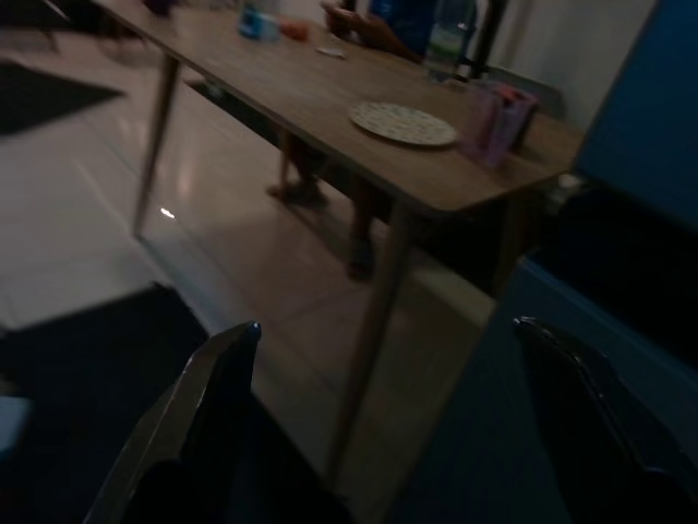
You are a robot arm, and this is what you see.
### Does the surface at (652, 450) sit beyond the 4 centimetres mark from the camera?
Yes

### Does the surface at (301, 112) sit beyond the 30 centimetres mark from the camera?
Yes

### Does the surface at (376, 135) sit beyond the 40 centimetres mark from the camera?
Yes

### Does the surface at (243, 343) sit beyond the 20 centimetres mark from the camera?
No

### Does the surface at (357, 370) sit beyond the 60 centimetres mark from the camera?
Yes

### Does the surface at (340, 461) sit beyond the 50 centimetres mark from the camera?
Yes

